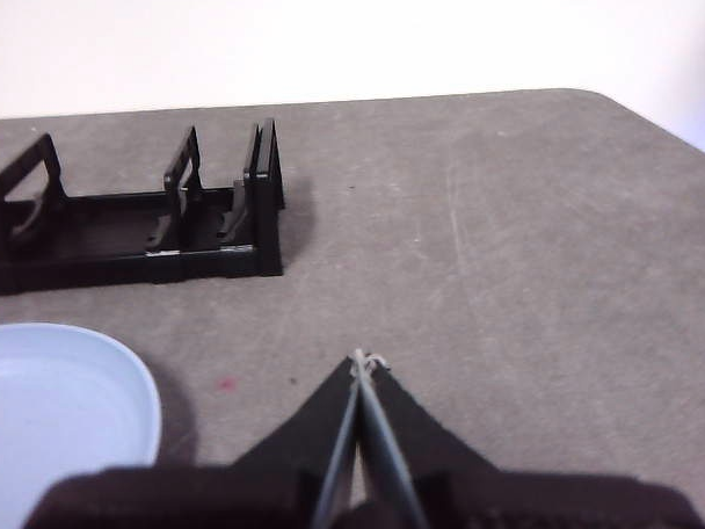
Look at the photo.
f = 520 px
Q1. For this photo, is the point at <473, 417> or the point at <392, 57> closer to the camera?
A1. The point at <473, 417>

Q2. Answer this for the image: the point at <697, 429> closer to the camera than the point at <429, 48>? (Y/N)
A2. Y

Q3. What's the camera's distance to the blue plate at pixel <55, 397>, in cm?
A3. Approx. 28.5cm

Q4. Report the depth value at the point at <65, 224>. Measure in cm.
A4. Approx. 43.2cm

Q5. Which object lies further away from the lens, the point at <346, 152> or the point at <434, 331>?
A5. The point at <346, 152>

Q6. Distance, the blue plate at pixel <55, 397> to the point at <473, 417>, in cm?
A6. Approx. 22.1cm

